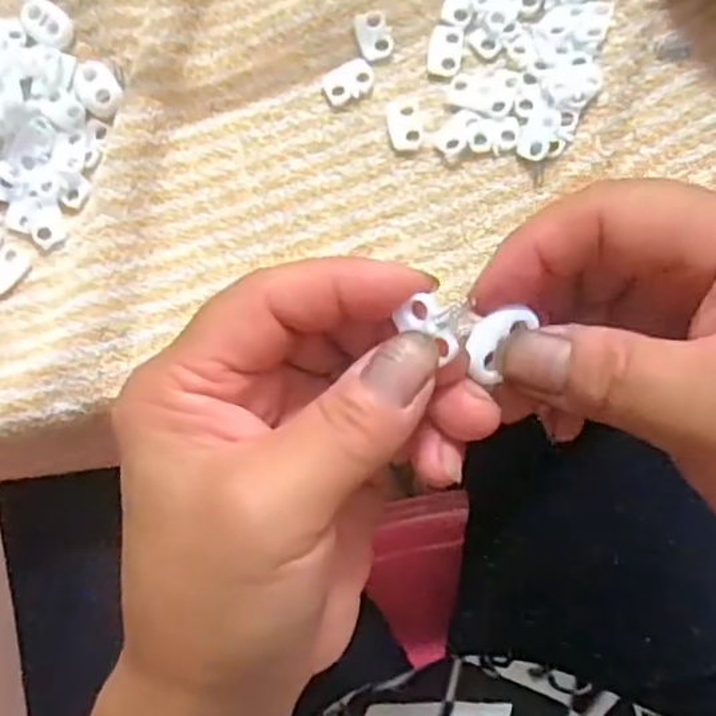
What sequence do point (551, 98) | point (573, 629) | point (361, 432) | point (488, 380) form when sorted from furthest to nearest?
point (573, 629)
point (551, 98)
point (488, 380)
point (361, 432)

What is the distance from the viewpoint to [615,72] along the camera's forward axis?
0.894ft

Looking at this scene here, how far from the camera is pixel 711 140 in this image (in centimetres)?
27.7

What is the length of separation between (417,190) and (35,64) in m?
0.152

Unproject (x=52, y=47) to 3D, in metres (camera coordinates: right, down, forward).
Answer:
(-0.117, -0.119, 0.293)

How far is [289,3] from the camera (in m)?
0.294

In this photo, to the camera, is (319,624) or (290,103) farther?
(290,103)

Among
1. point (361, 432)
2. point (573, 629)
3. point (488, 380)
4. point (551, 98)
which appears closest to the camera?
point (361, 432)

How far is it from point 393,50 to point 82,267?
0.141 meters

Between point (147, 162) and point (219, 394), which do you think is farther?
point (147, 162)

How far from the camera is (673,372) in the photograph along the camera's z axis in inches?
6.59

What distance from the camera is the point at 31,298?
0.288 m

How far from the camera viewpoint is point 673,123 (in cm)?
27.9

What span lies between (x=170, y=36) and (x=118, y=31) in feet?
0.075

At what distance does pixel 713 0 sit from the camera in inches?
11.11

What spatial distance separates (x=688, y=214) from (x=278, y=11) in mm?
188

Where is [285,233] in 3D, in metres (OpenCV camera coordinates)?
(-0.027, -0.046, 0.283)

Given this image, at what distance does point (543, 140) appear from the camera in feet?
0.900

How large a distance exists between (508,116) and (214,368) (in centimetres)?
16.0

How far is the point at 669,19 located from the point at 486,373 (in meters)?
0.175

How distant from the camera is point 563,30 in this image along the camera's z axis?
27.8 cm

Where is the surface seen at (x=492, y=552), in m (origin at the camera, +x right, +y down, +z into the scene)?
(0.069, 0.100, 0.395)
